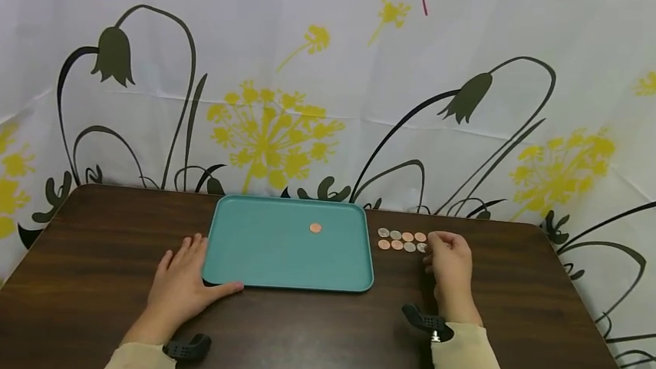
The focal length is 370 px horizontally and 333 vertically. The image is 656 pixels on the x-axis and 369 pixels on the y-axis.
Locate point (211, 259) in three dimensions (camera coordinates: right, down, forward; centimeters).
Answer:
(-20.6, 14.5, 65.6)

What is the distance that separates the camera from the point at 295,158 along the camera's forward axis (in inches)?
29.21

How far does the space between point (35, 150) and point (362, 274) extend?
60.8 centimetres

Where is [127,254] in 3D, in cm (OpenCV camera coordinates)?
(-35.5, 13.7, 65.3)

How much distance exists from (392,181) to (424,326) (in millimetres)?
335

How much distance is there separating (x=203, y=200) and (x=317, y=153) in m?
0.274

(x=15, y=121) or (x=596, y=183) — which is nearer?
(x=15, y=121)

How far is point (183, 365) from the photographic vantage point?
543mm

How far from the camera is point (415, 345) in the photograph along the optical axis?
2.001 ft

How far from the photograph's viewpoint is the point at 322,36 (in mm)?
577

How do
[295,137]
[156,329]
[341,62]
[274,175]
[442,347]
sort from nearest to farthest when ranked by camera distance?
[156,329] → [442,347] → [341,62] → [295,137] → [274,175]

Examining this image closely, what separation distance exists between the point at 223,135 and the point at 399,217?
0.428 meters

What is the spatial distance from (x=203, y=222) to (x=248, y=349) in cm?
28.0

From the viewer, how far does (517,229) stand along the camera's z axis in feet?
2.849

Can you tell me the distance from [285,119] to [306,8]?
21.1cm

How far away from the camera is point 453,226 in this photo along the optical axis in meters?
0.837

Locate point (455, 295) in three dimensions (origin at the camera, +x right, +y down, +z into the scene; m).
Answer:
(0.200, 0.191, 0.600)

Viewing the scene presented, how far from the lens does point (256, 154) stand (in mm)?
733

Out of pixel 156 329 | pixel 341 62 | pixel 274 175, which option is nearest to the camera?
pixel 156 329

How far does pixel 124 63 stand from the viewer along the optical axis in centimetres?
59.4

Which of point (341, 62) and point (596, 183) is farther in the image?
point (596, 183)

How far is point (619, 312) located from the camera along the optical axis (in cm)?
69.6
